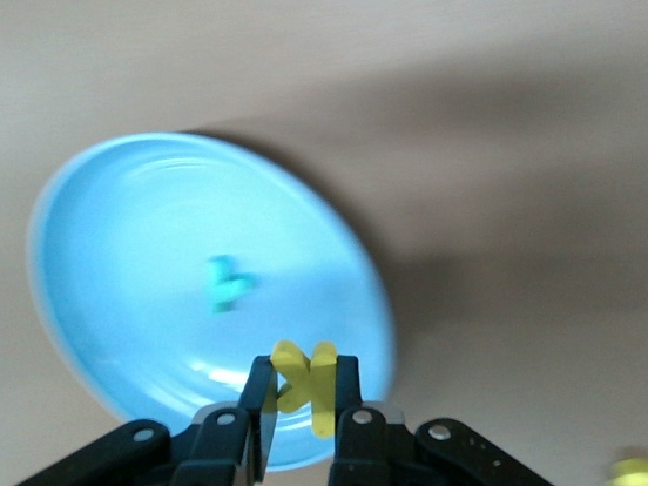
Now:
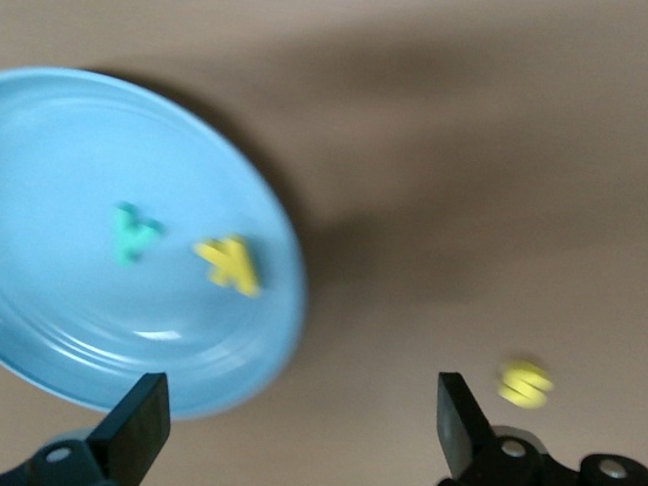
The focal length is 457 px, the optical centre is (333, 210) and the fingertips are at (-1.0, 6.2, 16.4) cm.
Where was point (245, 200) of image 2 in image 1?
[326, 242]
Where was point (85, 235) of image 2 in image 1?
[182, 282]
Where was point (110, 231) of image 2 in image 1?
[205, 281]
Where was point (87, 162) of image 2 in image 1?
[185, 214]
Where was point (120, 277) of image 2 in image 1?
[212, 324]
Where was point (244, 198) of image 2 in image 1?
[325, 241]
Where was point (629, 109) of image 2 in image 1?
out of view
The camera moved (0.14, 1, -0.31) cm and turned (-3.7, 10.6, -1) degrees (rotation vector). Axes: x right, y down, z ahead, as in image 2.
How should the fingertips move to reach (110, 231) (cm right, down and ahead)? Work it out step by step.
Same point in image 1: (205, 281)
Lens distortion: small
Corrected for the turn = (205, 281) rotated by (3.7, -10.6, 1) degrees = (108, 252)
Disparity in y = 252 - 231 = 21 px
Pixels from centre = 252 - 210 = 42 px
Depth = (focal length * move down - pixels from centre * move ahead) / disparity = (457 * 1 - 42 * (-0.31)) / 21 = (457 - (-13.02)) / 21 = 470.02 / 21 = 22.4 cm
Right of the camera = (x - centre x) * depth / focal length = (110 - 333) * 22.4 / 457 = -10.9 cm
Down from the camera = (y - centre y) * depth / focal length = (231 - 210) * 22.4 / 457 = 1.0 cm
Offset = (right, down, depth) - fingertips = (-10.9, 1.0, 22.4) - (-1.0, 6.2, 16.4) = (-9.9, -5.2, 6.0) cm
Would the fingertips close on that exact spot? no
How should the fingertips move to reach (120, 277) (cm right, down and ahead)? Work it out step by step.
Same point in image 1: (212, 324)
Lens distortion: small
Corrected for the turn = (212, 324) rotated by (3.7, -10.6, 1) degrees = (116, 297)
Disparity in y = 297 - 277 = 20 px
Pixels from centre = 297 - 210 = 87 px
Depth = (focal length * move down - pixels from centre * move ahead) / disparity = (457 * 1 - 87 * (-0.31)) / 20 = (457 - (-26.97)) / 20 = 483.97 / 20 = 24.2 cm
Right of the camera = (x - centre x) * depth / focal length = (120 - 333) * 24.2 / 457 = -11.3 cm
Down from the camera = (y - centre y) * depth / focal length = (277 - 210) * 24.2 / 457 = 3.5 cm
Offset = (right, down, depth) - fingertips = (-11.3, 3.5, 24.2) - (-1.0, 6.2, 16.4) = (-10.3, -2.7, 7.8) cm
Would the fingertips close on that exact spot? no
